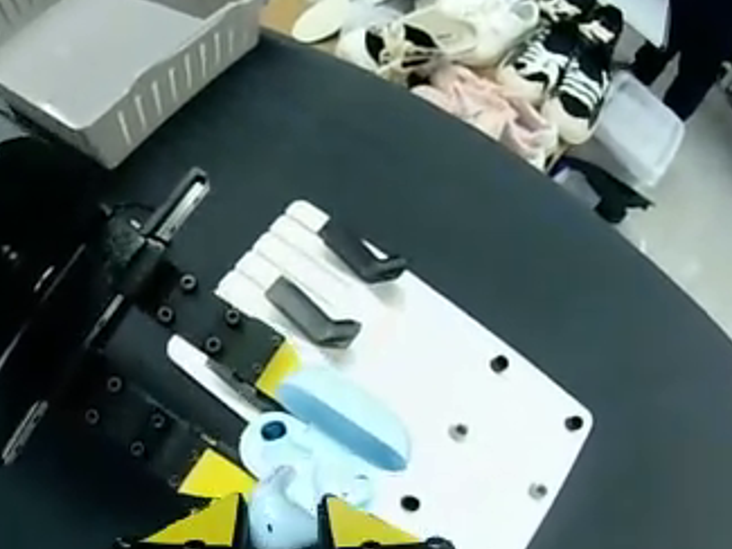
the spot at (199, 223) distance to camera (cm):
36.1
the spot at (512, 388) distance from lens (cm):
34.1
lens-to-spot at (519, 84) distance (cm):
79.7
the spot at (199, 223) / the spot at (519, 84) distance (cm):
68.0
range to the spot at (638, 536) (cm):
31.7
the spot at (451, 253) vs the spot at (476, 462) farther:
spot at (451, 253)
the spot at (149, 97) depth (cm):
35.4
